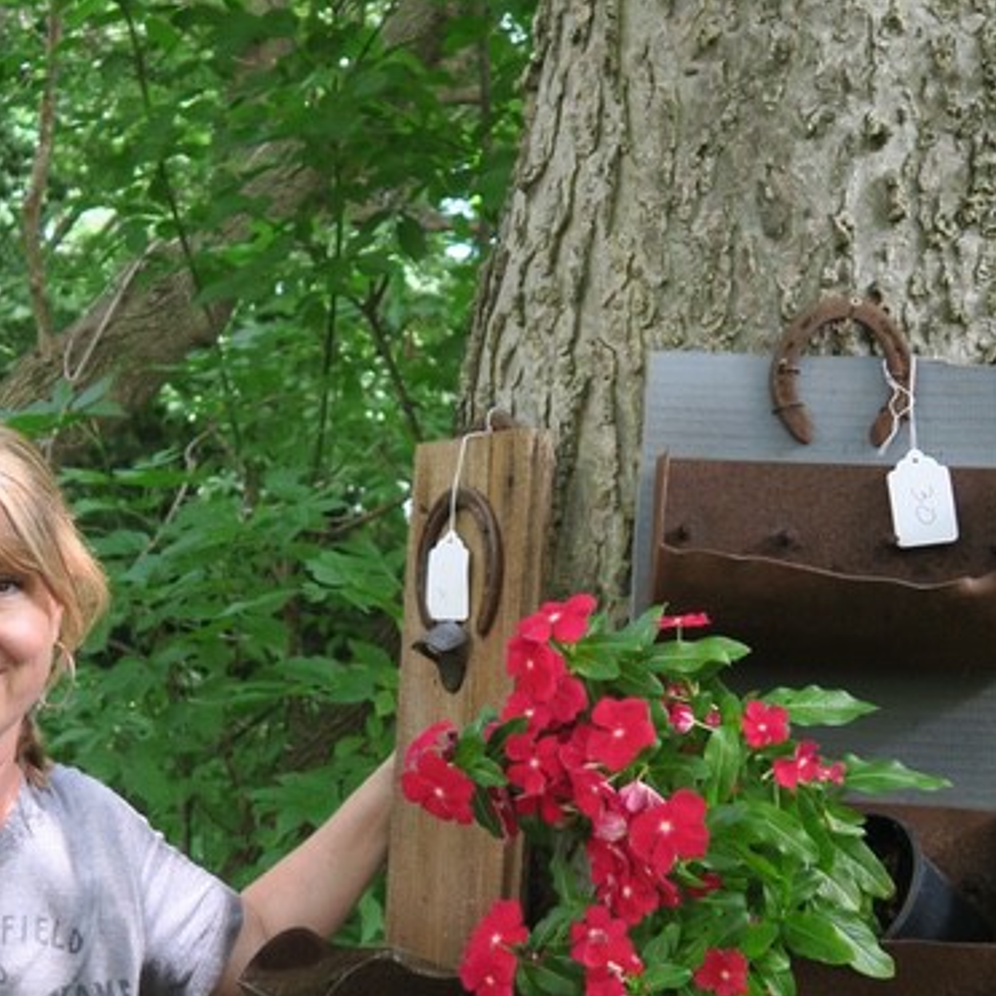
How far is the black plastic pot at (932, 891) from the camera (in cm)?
153.6
